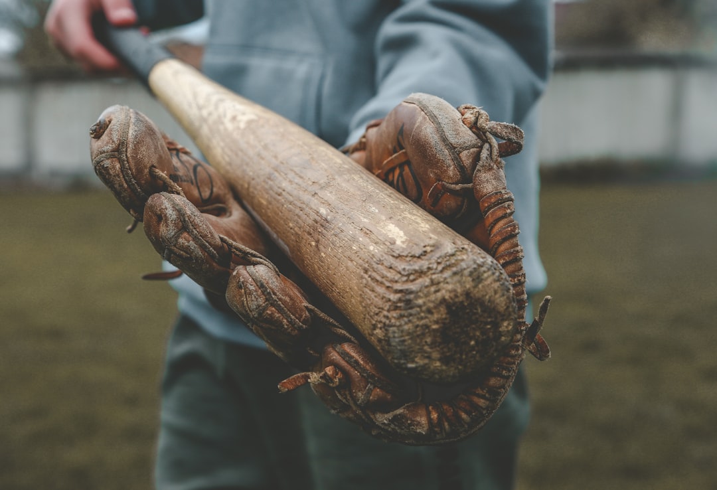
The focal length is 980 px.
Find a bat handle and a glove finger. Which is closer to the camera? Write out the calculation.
Bat handle: pixel (131, 46), depth: about 88.8 cm
Glove finger: pixel (151, 164), depth: about 57.3 cm
Comparison: 57.3 < 88.8
Closer: glove finger
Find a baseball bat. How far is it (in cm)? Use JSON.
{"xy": [341, 225], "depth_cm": 54.8}
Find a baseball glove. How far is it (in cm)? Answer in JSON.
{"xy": [298, 309], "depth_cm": 54.5}
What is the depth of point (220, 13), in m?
0.85
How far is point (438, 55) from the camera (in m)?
0.66
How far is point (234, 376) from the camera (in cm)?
84.0
